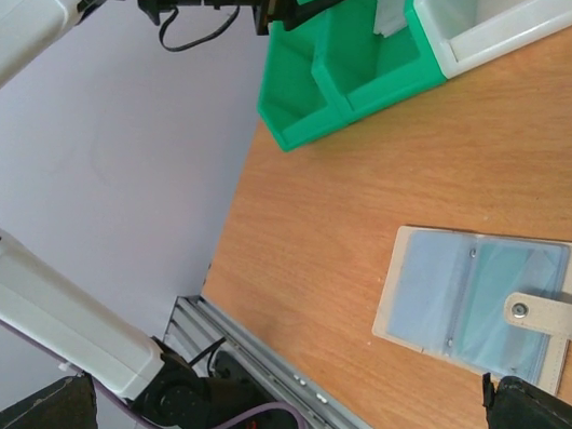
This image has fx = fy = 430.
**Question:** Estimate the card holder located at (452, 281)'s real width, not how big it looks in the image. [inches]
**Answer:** 3.8 in

